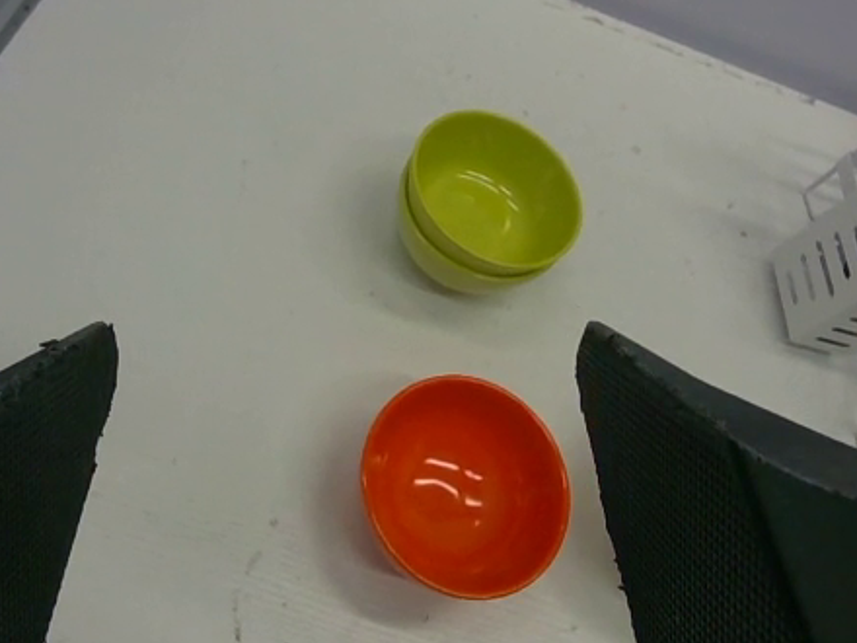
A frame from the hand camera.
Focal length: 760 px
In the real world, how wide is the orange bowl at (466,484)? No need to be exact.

About 4in.

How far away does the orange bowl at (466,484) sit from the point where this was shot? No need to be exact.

It's 16in away.

